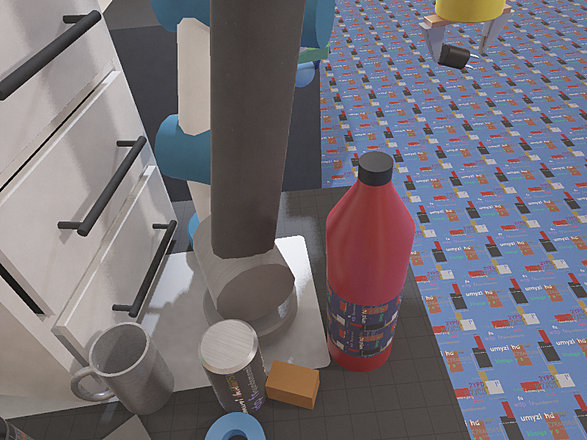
Question: Give me the depth of the plug seen at column 455, row 57.
Answer: approximately 47.3 cm

Question: Which one is deeper in the image, the can seen at column 234, row 365 or the block seen at column 293, row 384?
Answer: the block

Question: The mug seen at column 133, row 383 — depth?
Answer: approximately 46.9 cm

Question: When you look at this picture and think about how far things are from the camera, which would you say is nearer, the point at column 268, row 193 or the point at column 270, row 248?
Answer: the point at column 268, row 193

